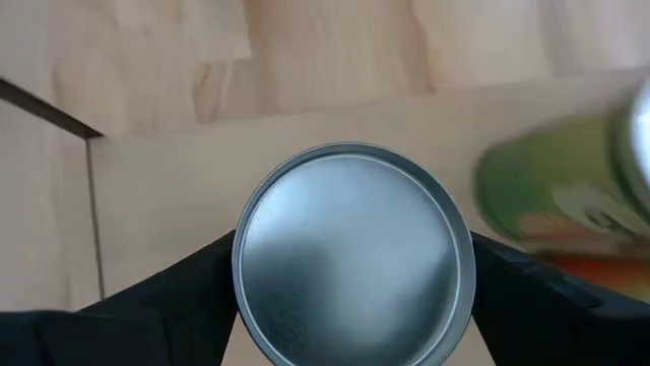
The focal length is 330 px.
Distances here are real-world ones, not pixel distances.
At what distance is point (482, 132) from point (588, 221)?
8.9 centimetres

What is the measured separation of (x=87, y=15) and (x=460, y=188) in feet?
0.941

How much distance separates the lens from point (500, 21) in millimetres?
282

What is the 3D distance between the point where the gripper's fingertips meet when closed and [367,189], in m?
0.021

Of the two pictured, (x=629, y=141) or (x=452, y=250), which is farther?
(x=629, y=141)

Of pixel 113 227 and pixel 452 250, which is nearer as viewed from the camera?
pixel 452 250

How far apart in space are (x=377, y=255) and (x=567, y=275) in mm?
44

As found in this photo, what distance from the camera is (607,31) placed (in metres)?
0.296

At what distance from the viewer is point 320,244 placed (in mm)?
93

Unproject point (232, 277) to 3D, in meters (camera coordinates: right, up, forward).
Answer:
(-0.024, -0.024, 0.087)

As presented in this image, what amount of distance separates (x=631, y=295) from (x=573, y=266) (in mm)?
35

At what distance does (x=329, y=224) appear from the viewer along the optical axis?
3.71 inches

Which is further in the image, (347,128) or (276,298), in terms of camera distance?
(347,128)

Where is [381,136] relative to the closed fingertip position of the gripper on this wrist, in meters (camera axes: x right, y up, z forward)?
(0.026, 0.049, 0.095)

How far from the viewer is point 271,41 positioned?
252 millimetres

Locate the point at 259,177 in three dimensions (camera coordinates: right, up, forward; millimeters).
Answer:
(-37, 5, 191)

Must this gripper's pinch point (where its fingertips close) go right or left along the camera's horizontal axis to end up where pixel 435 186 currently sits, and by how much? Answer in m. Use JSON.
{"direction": "right", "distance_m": 0.023}

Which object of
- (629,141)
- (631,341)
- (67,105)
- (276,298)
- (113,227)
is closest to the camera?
(631,341)

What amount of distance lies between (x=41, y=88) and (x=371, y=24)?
0.245m

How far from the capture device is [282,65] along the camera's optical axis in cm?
25.0

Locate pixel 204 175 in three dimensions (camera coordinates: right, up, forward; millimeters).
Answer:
(-67, 6, 187)

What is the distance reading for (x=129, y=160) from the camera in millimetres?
182

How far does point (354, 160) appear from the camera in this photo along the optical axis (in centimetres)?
9.9

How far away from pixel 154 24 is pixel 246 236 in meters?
0.227

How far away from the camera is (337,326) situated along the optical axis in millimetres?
87

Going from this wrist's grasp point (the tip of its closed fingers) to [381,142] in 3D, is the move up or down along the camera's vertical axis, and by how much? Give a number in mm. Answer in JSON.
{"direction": "up", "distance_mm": 45}

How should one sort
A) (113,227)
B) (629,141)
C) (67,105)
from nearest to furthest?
(629,141), (113,227), (67,105)
